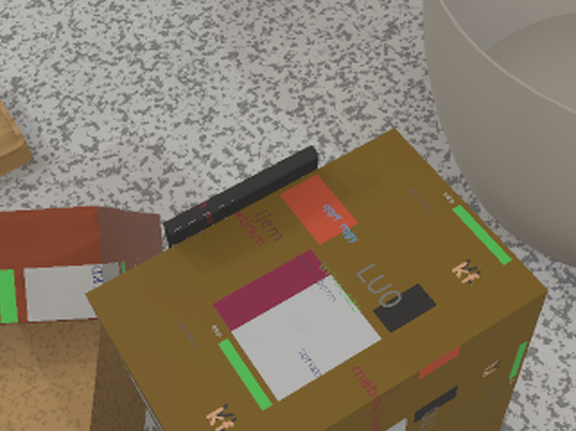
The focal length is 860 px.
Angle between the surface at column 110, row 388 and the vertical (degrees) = 0
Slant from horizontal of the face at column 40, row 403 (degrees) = 0
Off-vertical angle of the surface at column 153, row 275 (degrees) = 90
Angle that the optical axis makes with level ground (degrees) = 53
